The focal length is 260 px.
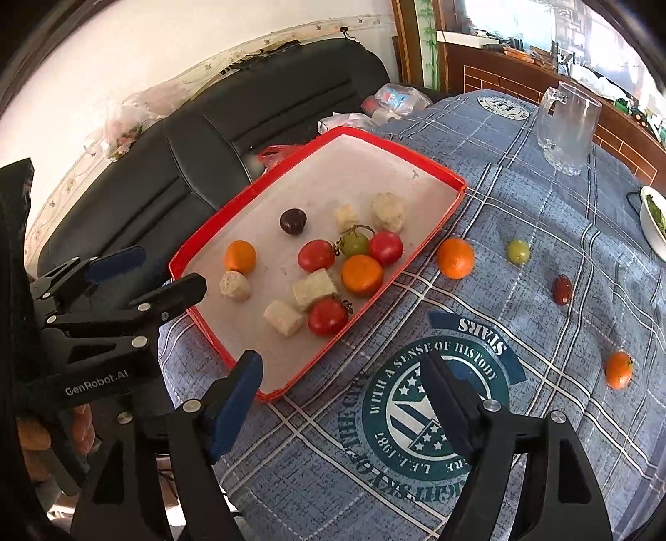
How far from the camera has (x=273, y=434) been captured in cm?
17.4

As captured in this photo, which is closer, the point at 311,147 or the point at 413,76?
the point at 311,147

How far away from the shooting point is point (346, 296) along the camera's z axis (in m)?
0.22

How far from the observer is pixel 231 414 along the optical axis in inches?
2.86

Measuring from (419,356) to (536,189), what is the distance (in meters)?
0.26

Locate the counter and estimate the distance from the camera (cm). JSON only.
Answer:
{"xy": [541, 208], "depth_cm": 23.7}

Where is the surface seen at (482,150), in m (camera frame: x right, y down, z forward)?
(0.223, -0.213, 0.314)

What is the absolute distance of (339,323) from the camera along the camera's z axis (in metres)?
0.20

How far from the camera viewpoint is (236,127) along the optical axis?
2.421ft

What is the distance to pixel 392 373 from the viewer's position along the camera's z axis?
18.6 centimetres

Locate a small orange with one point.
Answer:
(619, 369)

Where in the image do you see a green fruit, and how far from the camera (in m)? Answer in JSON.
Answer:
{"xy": [518, 251], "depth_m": 0.204}

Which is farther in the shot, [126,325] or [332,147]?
[332,147]

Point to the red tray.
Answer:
(425, 246)

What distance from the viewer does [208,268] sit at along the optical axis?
0.27 m

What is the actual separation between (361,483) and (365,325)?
0.13 metres

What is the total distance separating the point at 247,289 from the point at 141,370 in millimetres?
164

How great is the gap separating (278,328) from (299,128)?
3.047 feet

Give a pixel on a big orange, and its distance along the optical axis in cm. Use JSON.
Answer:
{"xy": [455, 258], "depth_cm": 20.2}

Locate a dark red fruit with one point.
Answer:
(562, 289)

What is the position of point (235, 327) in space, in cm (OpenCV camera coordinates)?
(-10.0, 4.0, 23.1)

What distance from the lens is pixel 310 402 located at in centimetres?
18.8

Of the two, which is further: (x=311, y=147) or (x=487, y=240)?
(x=311, y=147)
